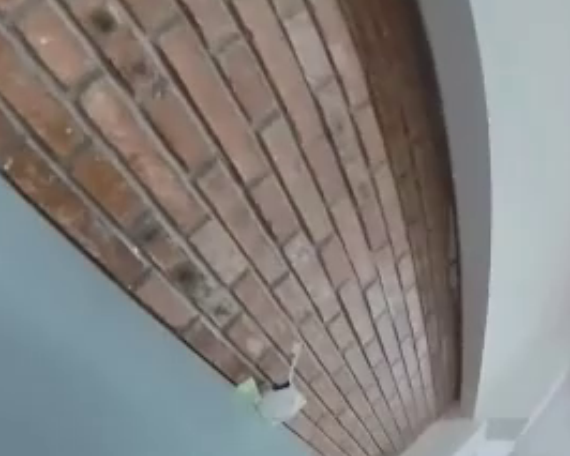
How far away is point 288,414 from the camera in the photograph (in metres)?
0.587

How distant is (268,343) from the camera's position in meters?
0.636

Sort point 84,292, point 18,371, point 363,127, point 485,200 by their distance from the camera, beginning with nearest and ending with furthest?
point 18,371 → point 84,292 → point 363,127 → point 485,200

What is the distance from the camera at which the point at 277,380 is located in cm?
67.9

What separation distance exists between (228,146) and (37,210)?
0.272 m

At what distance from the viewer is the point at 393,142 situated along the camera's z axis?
660mm

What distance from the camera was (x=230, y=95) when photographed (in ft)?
1.564

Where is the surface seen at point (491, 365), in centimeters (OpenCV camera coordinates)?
(82.0, 48.2, 105.7)

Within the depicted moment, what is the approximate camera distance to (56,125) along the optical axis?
369 millimetres

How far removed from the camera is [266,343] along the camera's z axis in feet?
2.073

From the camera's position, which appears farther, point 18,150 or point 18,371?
point 18,150

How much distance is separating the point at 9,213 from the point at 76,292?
0.375 ft

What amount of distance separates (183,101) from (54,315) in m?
0.319

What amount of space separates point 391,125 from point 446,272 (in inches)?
19.97

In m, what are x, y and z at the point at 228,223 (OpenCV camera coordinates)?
(-0.089, -0.008, 0.525)

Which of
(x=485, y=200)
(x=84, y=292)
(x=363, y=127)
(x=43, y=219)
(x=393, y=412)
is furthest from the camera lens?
(x=393, y=412)

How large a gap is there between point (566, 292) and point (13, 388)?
187.7 centimetres

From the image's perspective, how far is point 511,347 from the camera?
3.610 ft

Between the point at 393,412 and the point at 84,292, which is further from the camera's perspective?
the point at 393,412

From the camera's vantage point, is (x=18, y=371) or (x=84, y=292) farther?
(x=84, y=292)

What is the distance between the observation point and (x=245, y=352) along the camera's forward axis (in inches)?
24.04

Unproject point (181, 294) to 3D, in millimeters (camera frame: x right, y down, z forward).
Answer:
(-170, 101, 510)

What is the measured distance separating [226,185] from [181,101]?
13.5 cm
